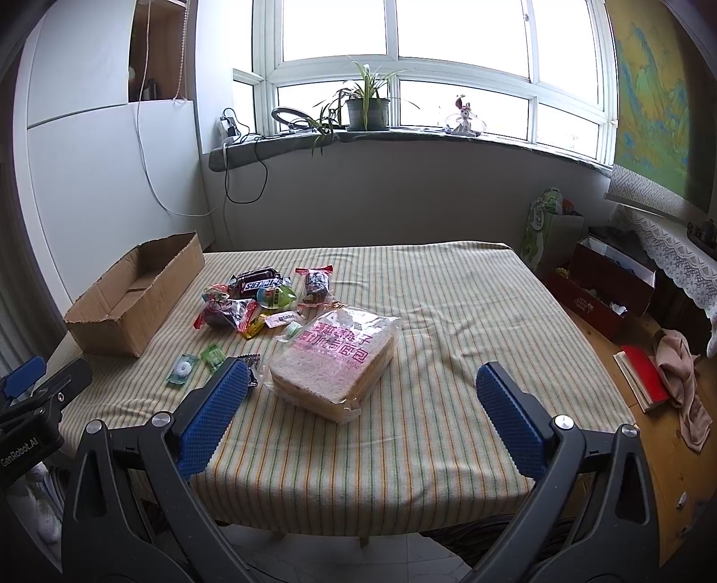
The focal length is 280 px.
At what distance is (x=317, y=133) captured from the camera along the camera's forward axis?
749mm

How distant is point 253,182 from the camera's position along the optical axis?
801 millimetres

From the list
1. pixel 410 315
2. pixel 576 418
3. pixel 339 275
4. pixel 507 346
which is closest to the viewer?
pixel 576 418

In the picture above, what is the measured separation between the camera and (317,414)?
209mm

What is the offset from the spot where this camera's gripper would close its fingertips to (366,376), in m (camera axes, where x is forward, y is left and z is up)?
(0.092, -0.005, -0.040)

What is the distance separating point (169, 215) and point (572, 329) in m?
0.931

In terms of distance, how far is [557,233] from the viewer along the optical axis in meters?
0.736

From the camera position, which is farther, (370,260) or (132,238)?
(132,238)

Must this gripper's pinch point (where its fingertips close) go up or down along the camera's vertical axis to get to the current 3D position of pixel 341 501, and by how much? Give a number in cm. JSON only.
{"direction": "down", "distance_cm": 12.0}

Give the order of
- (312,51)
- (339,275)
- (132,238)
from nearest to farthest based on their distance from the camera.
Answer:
(339,275) < (132,238) < (312,51)

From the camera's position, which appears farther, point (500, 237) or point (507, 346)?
point (500, 237)

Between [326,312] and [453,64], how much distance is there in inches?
64.94

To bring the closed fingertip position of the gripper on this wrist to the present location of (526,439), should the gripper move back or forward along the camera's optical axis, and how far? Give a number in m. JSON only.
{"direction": "back", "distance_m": 0.068}

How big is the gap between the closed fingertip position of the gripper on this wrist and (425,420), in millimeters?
125

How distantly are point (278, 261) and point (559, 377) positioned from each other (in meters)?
0.444

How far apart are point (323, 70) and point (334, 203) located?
99.2 centimetres

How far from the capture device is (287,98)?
4.253ft

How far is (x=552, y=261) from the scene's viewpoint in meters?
0.784

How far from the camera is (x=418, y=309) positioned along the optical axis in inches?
13.40

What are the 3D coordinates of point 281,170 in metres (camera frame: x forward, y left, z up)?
(0.783, 0.242, 0.350)

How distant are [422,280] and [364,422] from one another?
239 mm

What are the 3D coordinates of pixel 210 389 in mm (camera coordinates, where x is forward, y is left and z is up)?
(79, 51, -36)

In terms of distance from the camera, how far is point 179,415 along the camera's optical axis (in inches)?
2.52

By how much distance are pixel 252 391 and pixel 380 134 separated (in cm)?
74.7

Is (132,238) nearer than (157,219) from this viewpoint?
Yes

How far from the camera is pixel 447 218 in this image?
85.1 centimetres

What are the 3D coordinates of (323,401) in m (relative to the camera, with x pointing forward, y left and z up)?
(0.198, 0.028, -0.091)
